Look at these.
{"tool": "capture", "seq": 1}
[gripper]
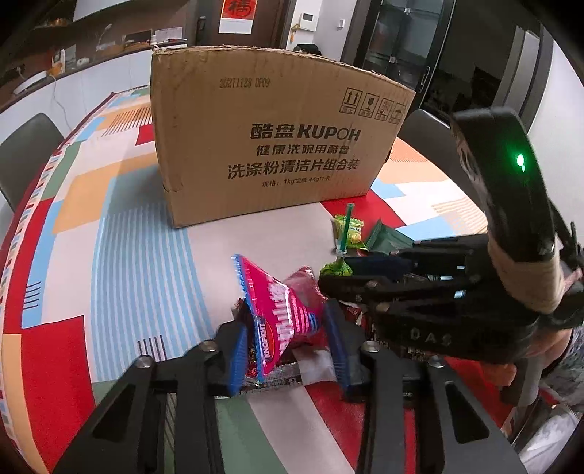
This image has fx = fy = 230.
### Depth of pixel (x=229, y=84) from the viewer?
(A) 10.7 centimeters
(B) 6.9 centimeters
(A) 10.7 centimeters

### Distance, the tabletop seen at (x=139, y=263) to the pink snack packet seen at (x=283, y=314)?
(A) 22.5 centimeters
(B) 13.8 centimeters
(B) 13.8 centimeters

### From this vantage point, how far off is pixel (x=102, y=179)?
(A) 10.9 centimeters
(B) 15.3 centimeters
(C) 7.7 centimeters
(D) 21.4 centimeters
(D) 21.4 centimeters

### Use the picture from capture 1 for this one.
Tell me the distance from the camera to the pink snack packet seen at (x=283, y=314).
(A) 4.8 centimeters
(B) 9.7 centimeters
(B) 9.7 centimeters

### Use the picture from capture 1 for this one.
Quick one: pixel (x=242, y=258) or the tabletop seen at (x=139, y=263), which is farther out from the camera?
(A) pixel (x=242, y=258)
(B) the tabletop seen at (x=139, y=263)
(B) the tabletop seen at (x=139, y=263)

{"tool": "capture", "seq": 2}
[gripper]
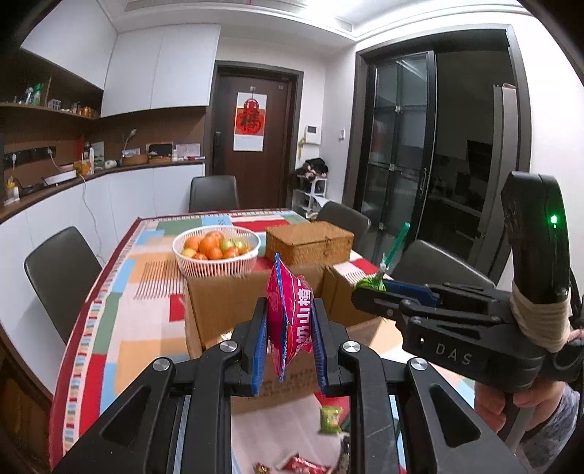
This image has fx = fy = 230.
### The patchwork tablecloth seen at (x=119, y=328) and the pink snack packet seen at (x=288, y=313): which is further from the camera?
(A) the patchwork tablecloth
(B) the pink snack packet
(A) the patchwork tablecloth

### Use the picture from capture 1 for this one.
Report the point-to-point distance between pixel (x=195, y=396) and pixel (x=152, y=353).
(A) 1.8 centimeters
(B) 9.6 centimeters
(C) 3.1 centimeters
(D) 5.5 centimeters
(B) 9.6 centimeters

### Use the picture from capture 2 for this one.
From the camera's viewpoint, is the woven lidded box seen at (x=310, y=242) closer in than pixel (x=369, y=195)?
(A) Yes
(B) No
(A) Yes

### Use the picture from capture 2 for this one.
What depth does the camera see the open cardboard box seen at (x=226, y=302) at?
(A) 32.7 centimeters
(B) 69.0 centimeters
(A) 32.7 centimeters

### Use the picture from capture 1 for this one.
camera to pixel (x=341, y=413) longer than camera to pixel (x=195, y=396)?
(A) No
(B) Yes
(B) Yes

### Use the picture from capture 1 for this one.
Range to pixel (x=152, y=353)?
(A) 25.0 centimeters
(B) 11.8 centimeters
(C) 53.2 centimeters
(B) 11.8 centimeters

